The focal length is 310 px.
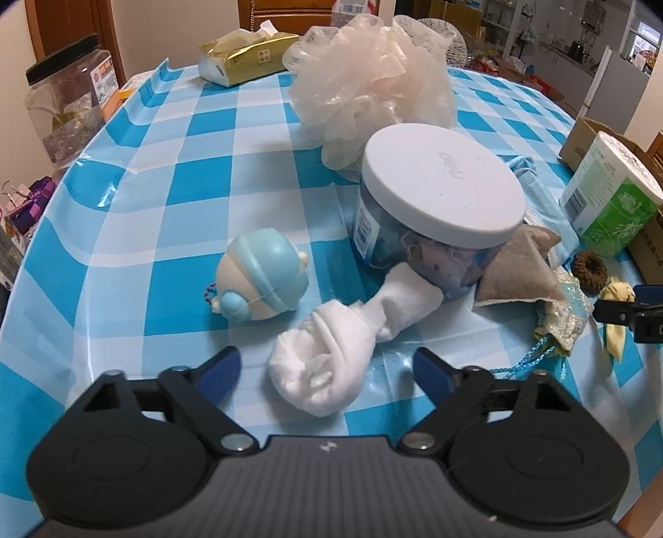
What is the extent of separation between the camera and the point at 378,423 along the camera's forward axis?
0.142m

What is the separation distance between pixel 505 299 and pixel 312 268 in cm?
12.6

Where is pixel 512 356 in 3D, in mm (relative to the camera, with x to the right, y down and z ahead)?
(117, 50, 166)

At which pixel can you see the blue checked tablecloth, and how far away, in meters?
[165, 174], 0.239 meters

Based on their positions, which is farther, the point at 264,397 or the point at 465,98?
the point at 465,98

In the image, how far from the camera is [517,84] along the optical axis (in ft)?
1.744

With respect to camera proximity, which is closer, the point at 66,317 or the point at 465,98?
the point at 66,317

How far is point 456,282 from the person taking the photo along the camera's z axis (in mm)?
174

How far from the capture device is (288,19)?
59.9 centimetres

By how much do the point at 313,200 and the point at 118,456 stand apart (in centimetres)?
20.9

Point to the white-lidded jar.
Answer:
(435, 215)

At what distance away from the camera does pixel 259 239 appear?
0.146 m

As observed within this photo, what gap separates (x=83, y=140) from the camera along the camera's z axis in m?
0.230

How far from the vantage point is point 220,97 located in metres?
0.331

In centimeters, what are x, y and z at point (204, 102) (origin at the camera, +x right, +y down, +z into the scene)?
(-15.6, -22.1, 32.3)

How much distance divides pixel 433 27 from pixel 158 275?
0.258 metres

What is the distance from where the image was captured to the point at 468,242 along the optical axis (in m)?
0.134

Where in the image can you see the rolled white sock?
(331, 364)

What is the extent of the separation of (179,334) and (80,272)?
0.313 ft

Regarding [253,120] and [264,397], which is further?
[253,120]
